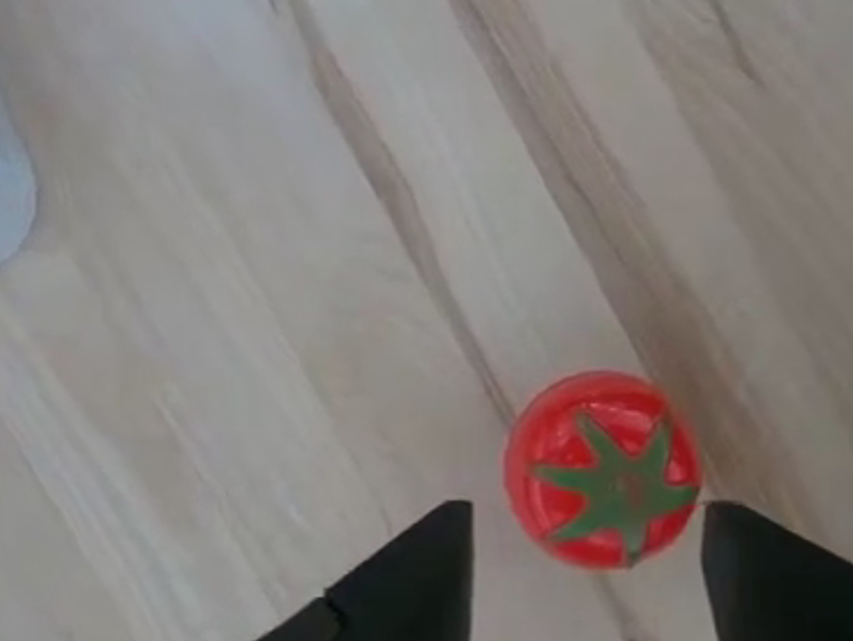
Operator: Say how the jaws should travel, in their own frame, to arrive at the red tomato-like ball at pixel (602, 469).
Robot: Right 0.009 m, down 0.025 m, forward 0.081 m
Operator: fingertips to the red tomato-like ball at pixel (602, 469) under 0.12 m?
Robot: Yes
